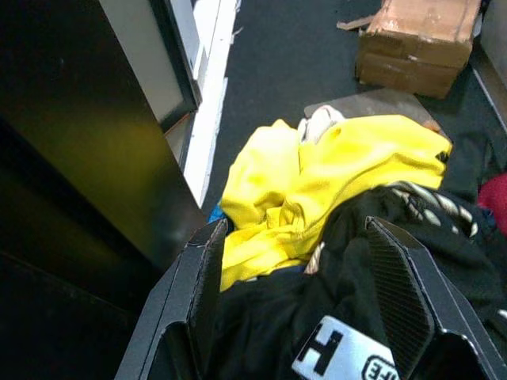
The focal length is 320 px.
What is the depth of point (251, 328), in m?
0.196
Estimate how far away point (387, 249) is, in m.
0.096
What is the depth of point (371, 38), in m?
0.903
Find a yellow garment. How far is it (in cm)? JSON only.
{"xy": [333, 182], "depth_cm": 25.4}
